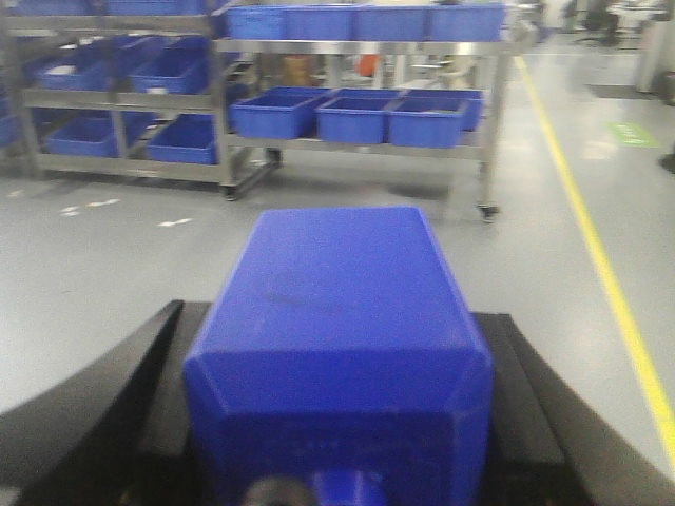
In this picture, how far from the camera is the surface at (567, 187), in m? Answer in JSON.
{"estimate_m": 2.83}
What's the depth of the surface at (648, 435) in this frame, in m? Answer in JSON.
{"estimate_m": 1.39}
Looking at this photo, what's the depth of the surface at (308, 318), in m? Answer in JSON.
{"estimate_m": 0.09}
Not the pixel distance, the real one: how far is the surface at (591, 299) from the surface at (308, 318), in m? Answer in JSON.
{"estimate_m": 2.08}
What's the difference between how far the surface at (633, 283) is and how far the surface at (97, 444) is from the camera, in m? Answer in JSON.
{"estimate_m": 1.93}
For this image, determine the depth of the surface at (591, 299). Report lengths in m. Answer in JSON.
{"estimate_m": 1.91}
depth of the surface at (323, 228)
Report lengths in m. Answer in JSON.
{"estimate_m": 0.12}
If you stretched a string from the surface at (97, 444) straight to the surface at (323, 228), how long would it be, in m? Answer in JSON.
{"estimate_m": 0.07}
